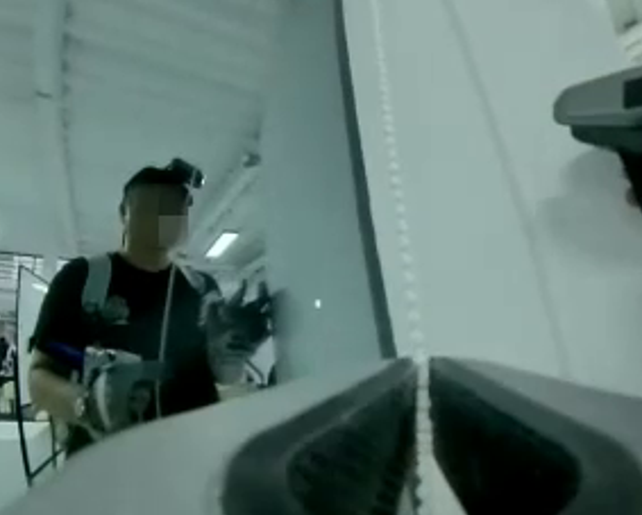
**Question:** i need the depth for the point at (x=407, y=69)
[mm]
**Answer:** 395 mm

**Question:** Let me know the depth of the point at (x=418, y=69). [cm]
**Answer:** 37.8 cm

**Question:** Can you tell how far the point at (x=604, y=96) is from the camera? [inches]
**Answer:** 5.9 in

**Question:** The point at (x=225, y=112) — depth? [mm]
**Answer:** 2518 mm

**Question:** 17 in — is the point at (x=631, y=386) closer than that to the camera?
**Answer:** yes

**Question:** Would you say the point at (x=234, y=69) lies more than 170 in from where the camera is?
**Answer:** no

